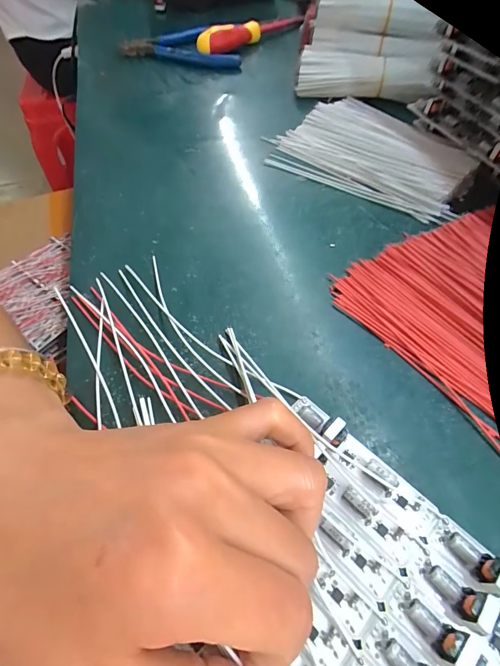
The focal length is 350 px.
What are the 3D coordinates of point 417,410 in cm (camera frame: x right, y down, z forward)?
(8.3, 3.8, 17.2)

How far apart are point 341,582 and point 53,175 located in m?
1.485

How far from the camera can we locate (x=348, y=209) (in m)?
0.248

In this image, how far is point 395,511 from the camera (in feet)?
0.481

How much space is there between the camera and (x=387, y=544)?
0.462 feet

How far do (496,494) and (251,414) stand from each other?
4.55 inches

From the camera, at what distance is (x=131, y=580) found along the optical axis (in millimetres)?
74

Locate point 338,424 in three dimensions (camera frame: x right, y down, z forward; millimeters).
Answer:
(39, 41, 155)

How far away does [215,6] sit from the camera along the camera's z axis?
1.410 feet

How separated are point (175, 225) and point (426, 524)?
0.225 meters

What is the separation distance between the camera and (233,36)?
361 mm

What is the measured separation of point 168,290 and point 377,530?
0.165 m

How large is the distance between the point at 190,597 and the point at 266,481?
43 millimetres

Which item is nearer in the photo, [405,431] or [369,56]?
[405,431]

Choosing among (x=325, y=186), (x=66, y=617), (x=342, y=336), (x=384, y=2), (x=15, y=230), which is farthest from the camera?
(x=15, y=230)

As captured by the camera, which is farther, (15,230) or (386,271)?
(15,230)

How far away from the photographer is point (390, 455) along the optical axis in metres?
0.160

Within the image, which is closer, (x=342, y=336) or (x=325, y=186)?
(x=342, y=336)

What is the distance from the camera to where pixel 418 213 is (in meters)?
0.240

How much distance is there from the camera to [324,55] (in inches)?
12.29

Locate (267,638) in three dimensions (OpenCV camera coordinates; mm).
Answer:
(4, 76, 86)

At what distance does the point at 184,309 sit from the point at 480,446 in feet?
0.543

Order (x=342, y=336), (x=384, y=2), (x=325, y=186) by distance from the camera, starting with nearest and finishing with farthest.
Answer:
1. (x=342, y=336)
2. (x=325, y=186)
3. (x=384, y=2)
